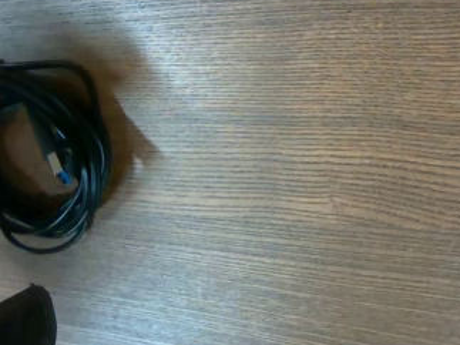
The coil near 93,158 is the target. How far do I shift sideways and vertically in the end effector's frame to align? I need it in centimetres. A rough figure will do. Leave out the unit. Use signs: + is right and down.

[-10, 4]

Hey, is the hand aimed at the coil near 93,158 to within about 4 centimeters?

no

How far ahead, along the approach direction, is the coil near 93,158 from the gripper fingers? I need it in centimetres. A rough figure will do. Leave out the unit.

15

